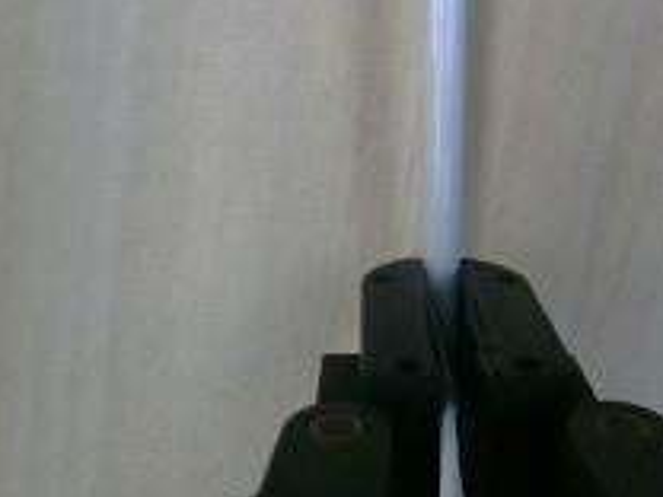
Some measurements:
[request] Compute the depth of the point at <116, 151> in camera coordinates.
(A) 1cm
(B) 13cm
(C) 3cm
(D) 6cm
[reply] B
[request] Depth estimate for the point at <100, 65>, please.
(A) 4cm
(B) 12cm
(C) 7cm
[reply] B
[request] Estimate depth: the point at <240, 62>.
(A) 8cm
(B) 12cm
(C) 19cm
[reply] B
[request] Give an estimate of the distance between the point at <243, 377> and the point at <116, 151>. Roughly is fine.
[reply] 5cm
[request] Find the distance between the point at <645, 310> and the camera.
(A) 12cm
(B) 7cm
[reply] A
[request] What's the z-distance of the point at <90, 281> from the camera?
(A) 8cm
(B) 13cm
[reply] B
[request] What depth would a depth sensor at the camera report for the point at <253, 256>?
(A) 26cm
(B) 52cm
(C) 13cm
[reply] C
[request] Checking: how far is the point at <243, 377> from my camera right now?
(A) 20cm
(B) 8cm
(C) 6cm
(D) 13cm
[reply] D
